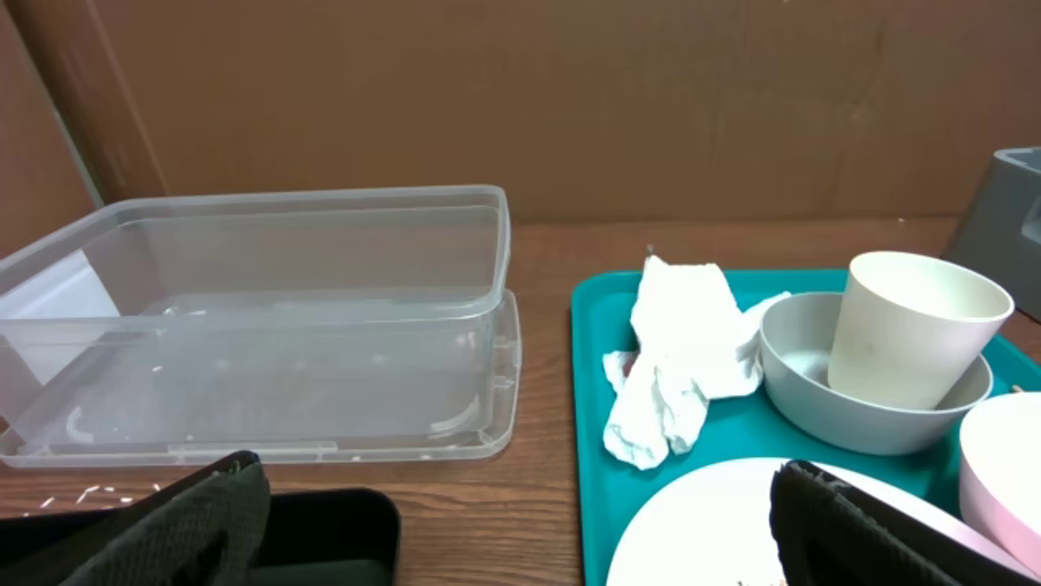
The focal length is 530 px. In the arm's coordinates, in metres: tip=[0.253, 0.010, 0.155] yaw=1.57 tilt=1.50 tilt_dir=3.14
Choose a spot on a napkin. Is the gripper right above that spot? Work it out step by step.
Napkin: at (695, 365)
Spot straight below the gripper: below the picture
Offset right in the picture ≈ 0.105 m
Offset up in the picture ≈ 0.196 m
Picture right, in the arm's axes = (cos(yaw), sin(yaw)) = (cos(1.57), sin(1.57)) = (0.001, 1.000)
Picture up, in the arm's axes = (-sin(yaw), cos(yaw)) = (-1.000, 0.001)
Move = offset right · picture right + offset up · picture up = 0.105 · (0.001, 1.000) + 0.196 · (-1.000, 0.001) = (-0.196, 0.105) m
New position = tip + move = (0.253, 0.010) + (-0.196, 0.105) = (0.057, 0.115) m
Length of the move = √((-0.196)² + 0.105²) = 0.222 m
Lined up (within 0.02 m)? 0.222 ≥ 0.02, so no
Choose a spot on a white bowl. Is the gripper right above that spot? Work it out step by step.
White bowl: at (1006, 425)
Spot straight below the gripper: below the picture
Offset right in the picture ≈ 0.239 m
Offset up in the picture ≈ 0.127 m
Picture right, in the arm's axes = (cos(yaw), sin(yaw)) = (cos(1.57), sin(1.57)) = (0.001, 1.000)
Picture up, in the arm's axes = (-sin(yaw), cos(yaw)) = (-1.000, 0.001)
Move = offset right · picture right + offset up · picture up = 0.239 · (0.001, 1.000) + 0.127 · (-1.000, 0.001) = (-0.127, 0.239) m
New position = tip + move = (0.253, 0.010) + (-0.127, 0.239) = (0.126, 0.249) m
Length of the move = √((-0.127)² + 0.239²) = 0.271 m
Lined up (within 0.02 m)? 0.271 ≥ 0.02, so no
